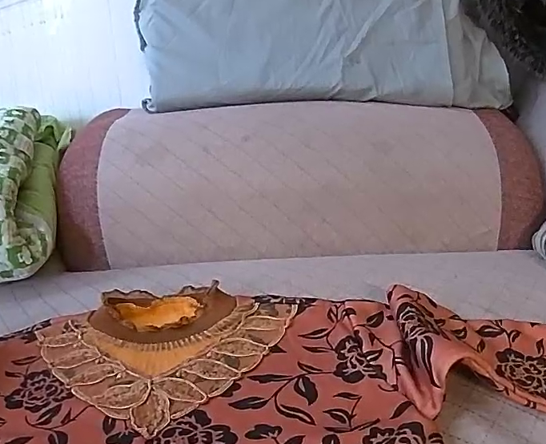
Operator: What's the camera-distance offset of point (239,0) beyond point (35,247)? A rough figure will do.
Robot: About 18 centimetres.
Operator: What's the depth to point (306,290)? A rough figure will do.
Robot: About 60 centimetres.
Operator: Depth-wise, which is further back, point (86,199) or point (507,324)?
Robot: Point (86,199).
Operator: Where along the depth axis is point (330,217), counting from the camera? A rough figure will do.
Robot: About 79 centimetres.
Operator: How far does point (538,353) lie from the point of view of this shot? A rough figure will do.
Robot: About 43 centimetres.
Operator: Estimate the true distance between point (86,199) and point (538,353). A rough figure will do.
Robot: About 70 centimetres.
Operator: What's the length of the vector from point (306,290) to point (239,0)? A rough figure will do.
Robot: About 58 centimetres.
